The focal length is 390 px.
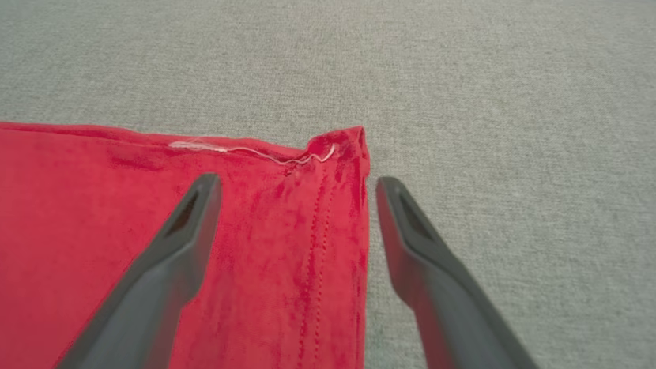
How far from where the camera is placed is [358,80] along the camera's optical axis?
8.46 inches

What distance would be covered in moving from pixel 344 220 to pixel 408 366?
5.2 centimetres

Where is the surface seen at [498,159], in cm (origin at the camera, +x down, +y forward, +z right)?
(-1.2, 18.5, 7.7)

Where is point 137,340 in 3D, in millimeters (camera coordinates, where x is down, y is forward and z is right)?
(25, 62, -31)

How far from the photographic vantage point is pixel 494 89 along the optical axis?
21.6 centimetres

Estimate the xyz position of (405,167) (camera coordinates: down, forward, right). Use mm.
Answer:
(-8, 179, 34)

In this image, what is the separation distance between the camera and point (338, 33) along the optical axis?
24.6 cm

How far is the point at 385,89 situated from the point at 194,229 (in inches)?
6.05

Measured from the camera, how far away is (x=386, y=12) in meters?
0.271

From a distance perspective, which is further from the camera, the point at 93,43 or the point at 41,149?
the point at 93,43

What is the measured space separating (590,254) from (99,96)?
0.238m

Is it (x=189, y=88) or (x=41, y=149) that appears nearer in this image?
(x=41, y=149)

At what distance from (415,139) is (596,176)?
0.079m

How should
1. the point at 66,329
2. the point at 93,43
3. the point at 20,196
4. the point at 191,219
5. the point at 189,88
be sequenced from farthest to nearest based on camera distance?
the point at 93,43 > the point at 189,88 > the point at 20,196 > the point at 66,329 > the point at 191,219

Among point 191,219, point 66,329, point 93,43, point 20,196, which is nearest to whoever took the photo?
point 191,219

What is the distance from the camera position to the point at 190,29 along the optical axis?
0.800ft

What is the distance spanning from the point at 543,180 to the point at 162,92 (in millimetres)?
191

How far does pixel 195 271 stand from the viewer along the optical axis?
0.081 meters

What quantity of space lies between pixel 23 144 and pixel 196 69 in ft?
0.315

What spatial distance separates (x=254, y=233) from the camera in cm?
15.0

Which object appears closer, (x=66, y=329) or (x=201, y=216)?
(x=201, y=216)

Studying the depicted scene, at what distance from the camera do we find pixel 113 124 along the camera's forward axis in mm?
184

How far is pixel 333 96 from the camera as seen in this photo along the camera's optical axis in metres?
0.205
